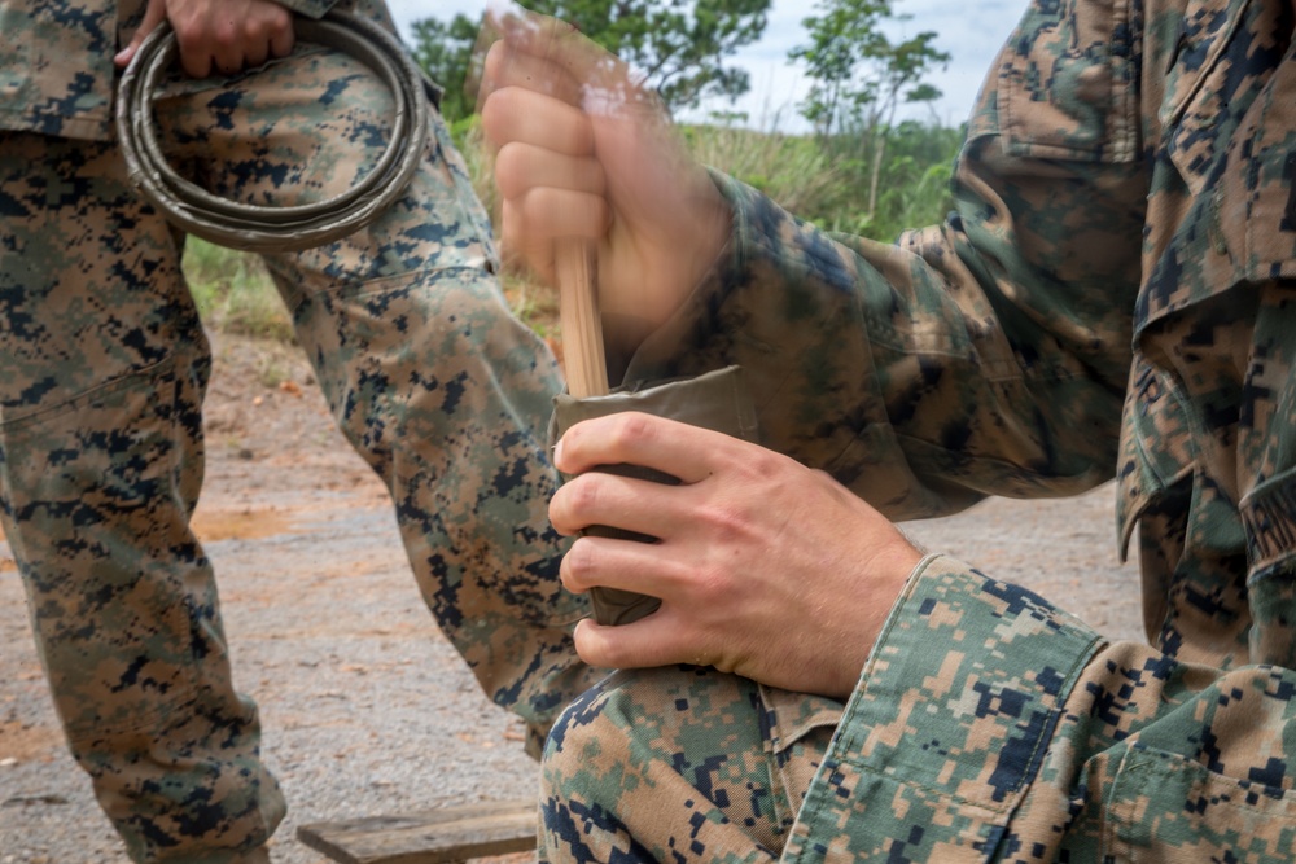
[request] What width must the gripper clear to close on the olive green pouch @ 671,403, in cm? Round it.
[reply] About 10 cm.
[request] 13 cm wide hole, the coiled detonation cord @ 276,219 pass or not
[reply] No.
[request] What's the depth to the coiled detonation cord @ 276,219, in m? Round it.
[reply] About 1.64 m.
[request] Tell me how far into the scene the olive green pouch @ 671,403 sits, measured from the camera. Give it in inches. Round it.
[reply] About 39 in.
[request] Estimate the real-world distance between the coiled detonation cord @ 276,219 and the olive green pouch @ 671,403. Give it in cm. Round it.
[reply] About 73 cm.
